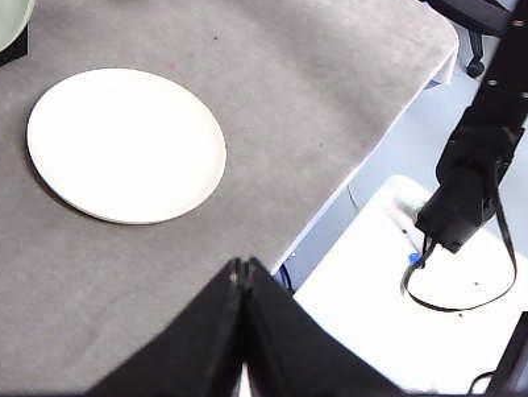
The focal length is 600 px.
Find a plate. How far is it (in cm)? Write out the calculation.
Location: (123, 141)
Endpoints: (28, 146), (224, 146)
Size in pixels = 224 - 28 = 196 px
True size ~ 20.1 cm
Distance = focal length * true size / size in pixels = 600 * 20.1 / 196 = 61.5 cm
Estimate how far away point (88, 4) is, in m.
0.754
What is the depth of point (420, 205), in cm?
70.2
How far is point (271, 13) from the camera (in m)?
0.853
